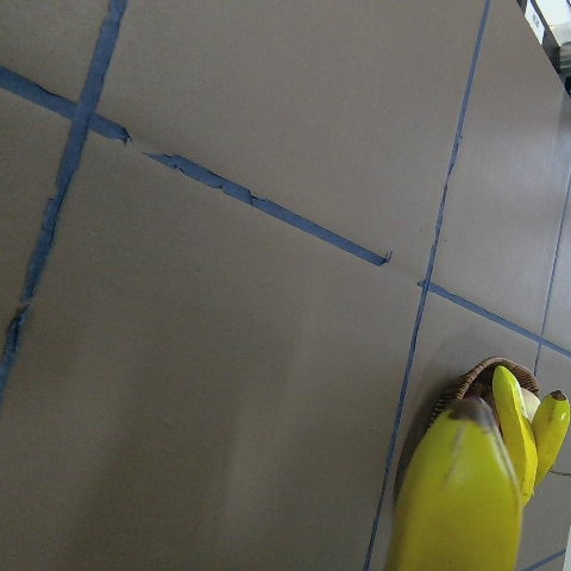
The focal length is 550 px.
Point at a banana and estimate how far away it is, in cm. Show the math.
Location: (551, 419)
Edges: (533, 431), (562, 443)
Apparent span = √((562 - 533)² + (443 - 431)²) = 31 px
True span ≈ 3.8 cm
Depth = focal length × true span / apparent span = 550 × 3.8 / 31 = 67.4 cm
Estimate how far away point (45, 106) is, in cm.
28.7
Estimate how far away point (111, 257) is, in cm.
32.3
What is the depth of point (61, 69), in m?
0.29
